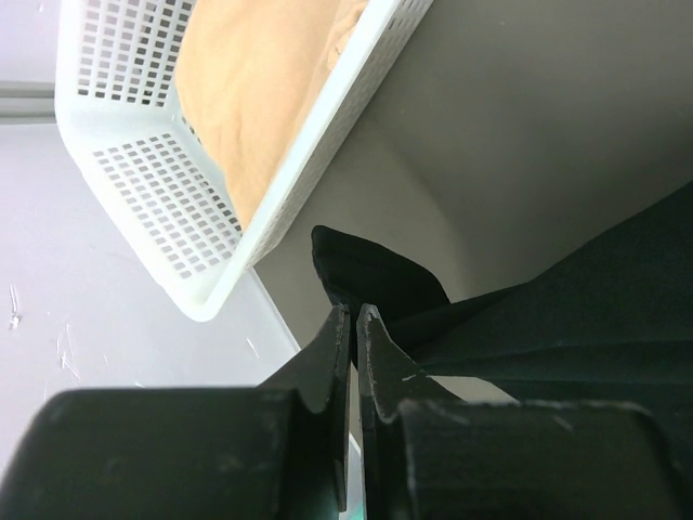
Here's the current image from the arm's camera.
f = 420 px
Is the camera closer to the surface at (435, 82) than to the surface at (599, 86)? True or false? Answer: False.
What's the depth of the surface at (107, 286) in this frame? Give it in cm. Tell me briefly. Answer: The depth at the surface at (107, 286) is 42.2 cm.
Estimate how far from the lens the surface at (194, 90) is. Give it in cm. Use a full sentence. Answer: The distance between the lens and the surface at (194, 90) is 37.2 cm.
